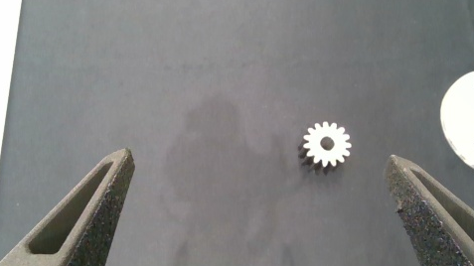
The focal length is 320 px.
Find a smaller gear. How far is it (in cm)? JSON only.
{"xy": [324, 146], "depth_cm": 35.5}
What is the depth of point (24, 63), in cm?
39.4
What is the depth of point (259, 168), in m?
0.364
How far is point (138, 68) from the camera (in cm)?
39.5
